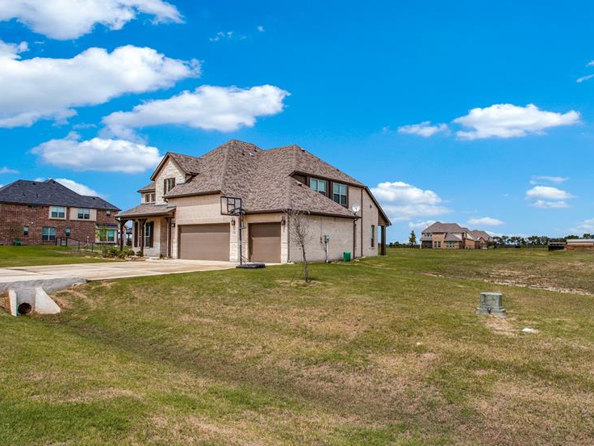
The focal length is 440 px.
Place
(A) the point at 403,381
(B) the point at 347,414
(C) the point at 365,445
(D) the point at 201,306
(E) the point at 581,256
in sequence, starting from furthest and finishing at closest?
1. (E) the point at 581,256
2. (D) the point at 201,306
3. (A) the point at 403,381
4. (B) the point at 347,414
5. (C) the point at 365,445

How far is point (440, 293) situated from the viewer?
1532cm

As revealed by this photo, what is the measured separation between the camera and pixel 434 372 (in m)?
8.18

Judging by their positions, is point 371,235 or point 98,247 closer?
point 371,235

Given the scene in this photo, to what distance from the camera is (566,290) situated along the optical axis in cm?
1819

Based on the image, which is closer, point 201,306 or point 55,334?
point 55,334

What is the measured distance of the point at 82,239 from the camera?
198ft

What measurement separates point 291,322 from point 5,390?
6803mm

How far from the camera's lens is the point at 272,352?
32.3ft

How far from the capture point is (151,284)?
16529 millimetres

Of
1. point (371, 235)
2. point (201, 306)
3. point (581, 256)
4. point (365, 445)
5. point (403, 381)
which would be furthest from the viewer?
point (581, 256)

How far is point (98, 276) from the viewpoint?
18484 millimetres

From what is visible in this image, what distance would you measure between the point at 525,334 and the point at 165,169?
28.9m

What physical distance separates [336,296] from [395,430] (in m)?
8.28

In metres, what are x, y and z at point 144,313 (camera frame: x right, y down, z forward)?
(-4.73, 2.83, 13.56)

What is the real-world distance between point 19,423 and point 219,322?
7.00 metres

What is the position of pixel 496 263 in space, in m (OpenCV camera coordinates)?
(14.64, 3.01, 31.87)

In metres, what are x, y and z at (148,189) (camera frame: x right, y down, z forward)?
(-12.76, -2.84, 37.56)

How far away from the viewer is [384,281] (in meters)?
17.8

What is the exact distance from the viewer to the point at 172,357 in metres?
10.0

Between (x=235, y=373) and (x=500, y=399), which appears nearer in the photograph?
(x=500, y=399)

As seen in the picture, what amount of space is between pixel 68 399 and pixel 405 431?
4.80 m

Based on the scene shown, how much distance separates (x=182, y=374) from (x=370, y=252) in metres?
27.7
